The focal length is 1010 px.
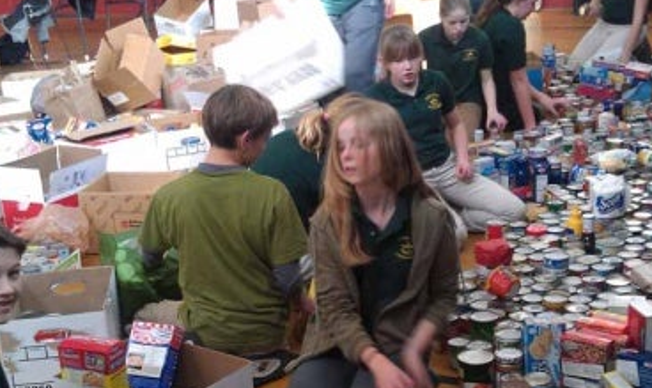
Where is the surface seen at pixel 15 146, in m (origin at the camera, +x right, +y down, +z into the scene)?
(-1.64, -0.25, 5.37)

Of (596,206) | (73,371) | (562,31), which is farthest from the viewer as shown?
(562,31)

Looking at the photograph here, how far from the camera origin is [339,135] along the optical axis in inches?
115

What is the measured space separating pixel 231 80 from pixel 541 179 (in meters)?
1.73

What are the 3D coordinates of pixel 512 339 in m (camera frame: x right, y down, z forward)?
(0.57, 0.45, 3.08)

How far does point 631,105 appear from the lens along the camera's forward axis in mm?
5821

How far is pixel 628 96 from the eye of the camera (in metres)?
6.10

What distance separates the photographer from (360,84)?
5.48 meters

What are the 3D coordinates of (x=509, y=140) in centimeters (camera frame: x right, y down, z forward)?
(98, -28, 538)

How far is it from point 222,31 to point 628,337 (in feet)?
15.9

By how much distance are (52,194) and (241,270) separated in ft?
5.47

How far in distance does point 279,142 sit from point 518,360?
50.9 inches

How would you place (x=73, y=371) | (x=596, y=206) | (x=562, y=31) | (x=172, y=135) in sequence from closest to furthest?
1. (x=73, y=371)
2. (x=596, y=206)
3. (x=172, y=135)
4. (x=562, y=31)

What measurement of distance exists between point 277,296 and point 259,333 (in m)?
0.14

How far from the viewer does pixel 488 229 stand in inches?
166

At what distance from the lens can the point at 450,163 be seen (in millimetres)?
4637

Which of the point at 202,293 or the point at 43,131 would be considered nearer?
the point at 202,293

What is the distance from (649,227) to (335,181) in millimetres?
1799

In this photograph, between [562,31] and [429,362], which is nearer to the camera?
[429,362]

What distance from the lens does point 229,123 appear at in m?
3.28

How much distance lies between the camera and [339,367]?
10.2 feet

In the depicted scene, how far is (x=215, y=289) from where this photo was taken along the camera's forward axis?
3.34 m

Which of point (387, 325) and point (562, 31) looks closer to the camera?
point (387, 325)
